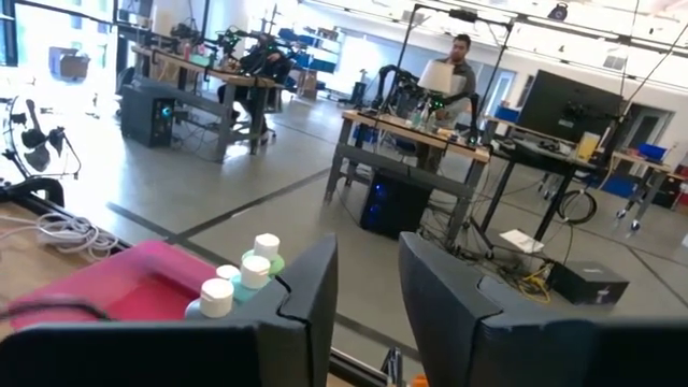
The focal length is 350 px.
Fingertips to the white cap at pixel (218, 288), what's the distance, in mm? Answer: Approx. 234 mm
